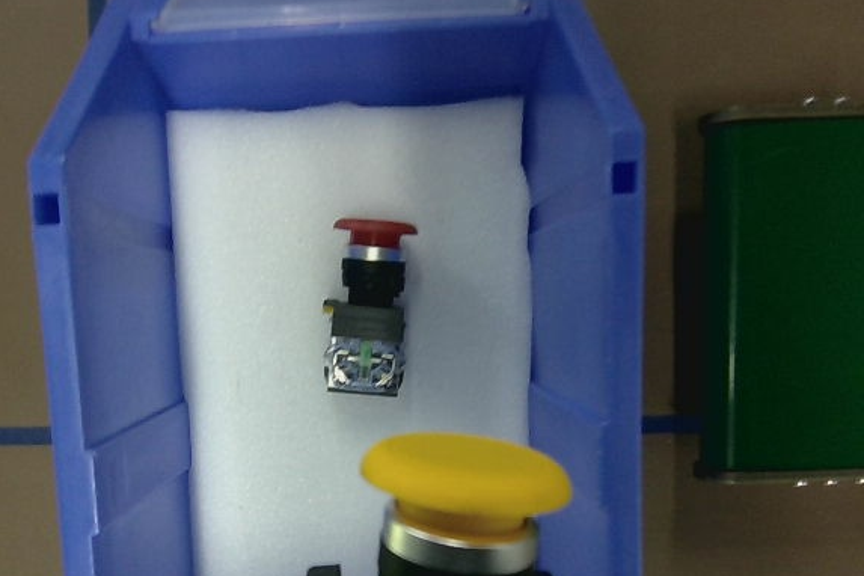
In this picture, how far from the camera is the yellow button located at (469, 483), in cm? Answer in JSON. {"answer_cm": 14}
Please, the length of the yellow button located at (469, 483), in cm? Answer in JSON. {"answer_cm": 5}
